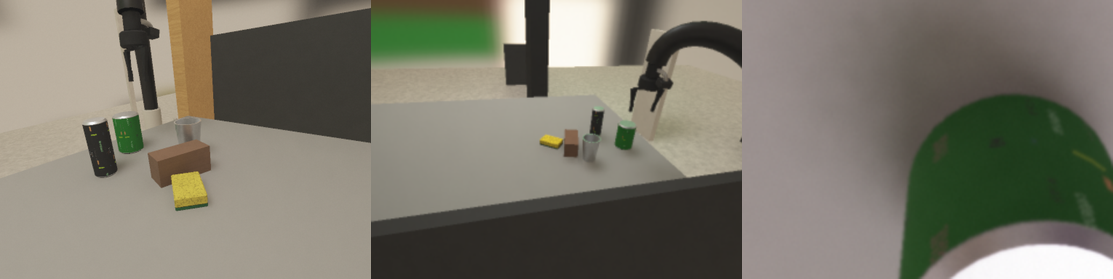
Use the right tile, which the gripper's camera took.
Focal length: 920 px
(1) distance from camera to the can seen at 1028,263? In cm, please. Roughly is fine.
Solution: 22
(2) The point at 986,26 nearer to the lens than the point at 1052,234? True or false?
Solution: false
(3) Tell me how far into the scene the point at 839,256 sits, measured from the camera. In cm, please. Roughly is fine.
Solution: 34
